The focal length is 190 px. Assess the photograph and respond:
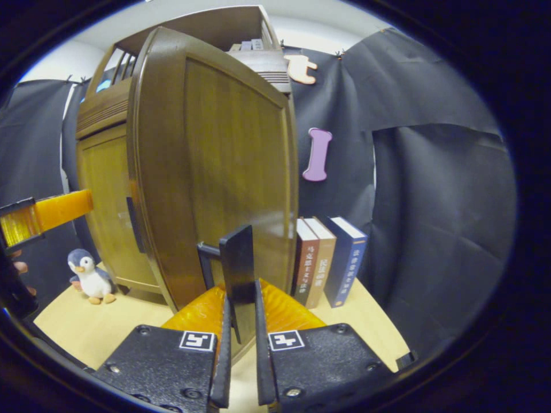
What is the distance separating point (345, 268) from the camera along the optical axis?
43.1 centimetres

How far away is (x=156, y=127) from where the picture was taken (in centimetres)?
9.4

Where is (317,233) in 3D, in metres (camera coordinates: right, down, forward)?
(0.105, 0.074, 0.445)

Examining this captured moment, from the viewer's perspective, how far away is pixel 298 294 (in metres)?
0.465

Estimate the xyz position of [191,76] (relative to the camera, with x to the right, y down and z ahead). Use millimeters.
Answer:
(-63, -129, 107)

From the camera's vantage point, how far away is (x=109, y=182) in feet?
0.940

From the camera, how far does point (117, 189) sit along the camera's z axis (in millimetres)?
295

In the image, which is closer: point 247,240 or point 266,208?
point 247,240

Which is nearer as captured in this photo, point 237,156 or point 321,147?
point 237,156

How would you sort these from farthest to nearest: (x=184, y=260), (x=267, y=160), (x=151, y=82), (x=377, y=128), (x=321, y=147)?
1. (x=321, y=147)
2. (x=377, y=128)
3. (x=267, y=160)
4. (x=184, y=260)
5. (x=151, y=82)

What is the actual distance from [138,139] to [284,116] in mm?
271

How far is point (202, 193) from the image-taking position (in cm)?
14.1

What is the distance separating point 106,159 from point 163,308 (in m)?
0.544

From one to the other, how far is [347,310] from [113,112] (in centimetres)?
89.0

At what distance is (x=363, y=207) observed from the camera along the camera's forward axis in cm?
104.5

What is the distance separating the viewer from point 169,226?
113 millimetres

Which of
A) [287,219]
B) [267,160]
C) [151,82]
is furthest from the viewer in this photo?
[287,219]

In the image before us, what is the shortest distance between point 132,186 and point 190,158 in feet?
0.167

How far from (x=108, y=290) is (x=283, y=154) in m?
0.742

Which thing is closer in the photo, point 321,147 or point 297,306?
point 297,306

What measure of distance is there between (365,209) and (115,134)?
3.972 ft

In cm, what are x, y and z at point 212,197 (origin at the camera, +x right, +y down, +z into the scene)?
(-5.4, -1.0, 15.3)

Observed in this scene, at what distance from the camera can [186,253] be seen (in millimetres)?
127
